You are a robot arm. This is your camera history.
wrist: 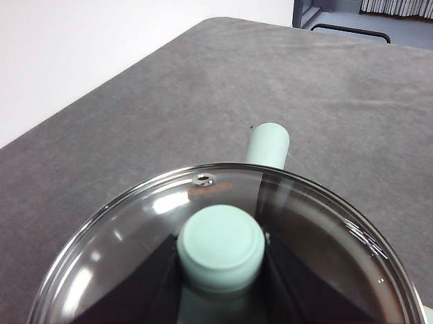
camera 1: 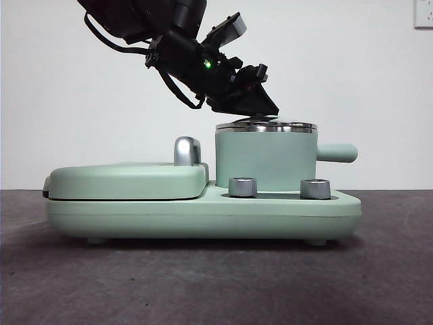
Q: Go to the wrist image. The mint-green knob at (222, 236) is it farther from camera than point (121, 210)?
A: no
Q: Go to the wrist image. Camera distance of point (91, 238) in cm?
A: about 16.2 centimetres
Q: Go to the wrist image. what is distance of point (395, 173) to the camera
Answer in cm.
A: about 37.7 centimetres
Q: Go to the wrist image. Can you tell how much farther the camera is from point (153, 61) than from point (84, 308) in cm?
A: about 48.5 centimetres
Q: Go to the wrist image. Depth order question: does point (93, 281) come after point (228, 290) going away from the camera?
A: yes
